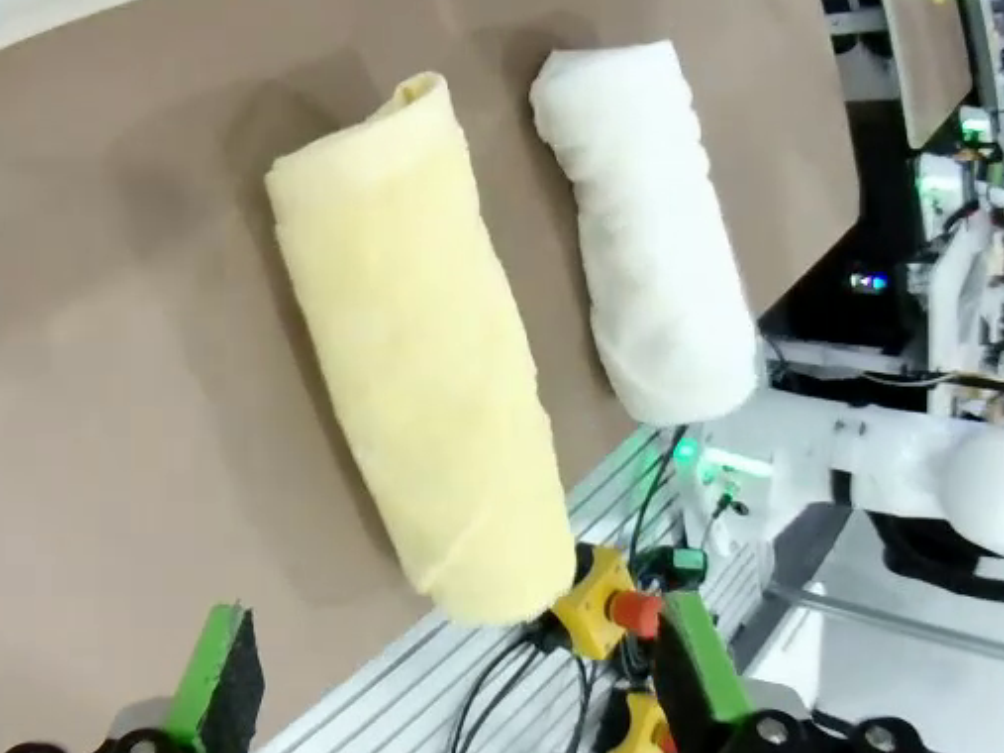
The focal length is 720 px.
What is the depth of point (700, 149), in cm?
34.4
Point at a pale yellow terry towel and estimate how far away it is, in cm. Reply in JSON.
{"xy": [401, 288], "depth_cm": 24.7}
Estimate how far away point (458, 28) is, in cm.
32.3
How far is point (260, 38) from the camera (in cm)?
26.0
